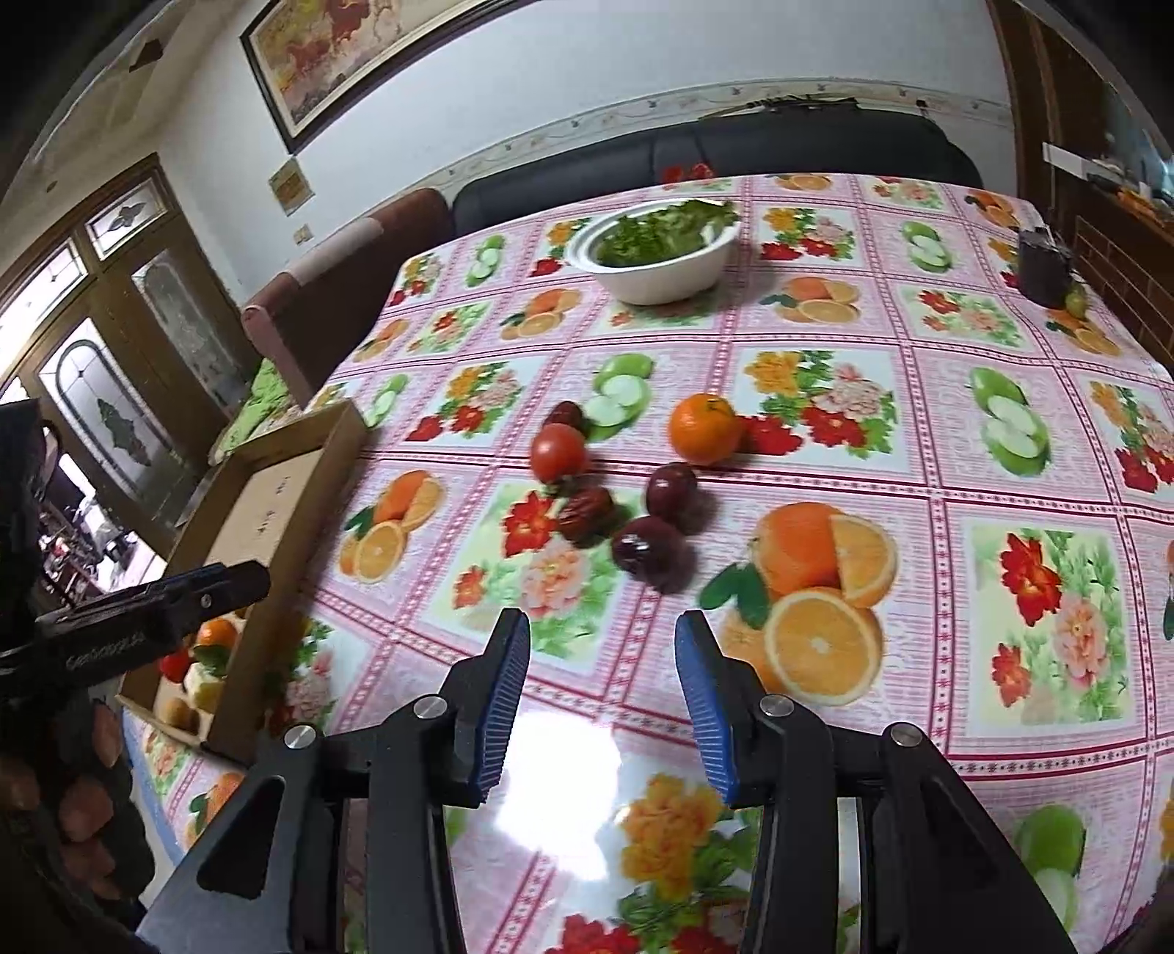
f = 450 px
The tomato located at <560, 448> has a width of 1.1 inches.
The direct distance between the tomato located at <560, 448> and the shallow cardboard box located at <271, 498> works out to 12.2 inches.
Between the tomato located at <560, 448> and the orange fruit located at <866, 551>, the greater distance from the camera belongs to the tomato.
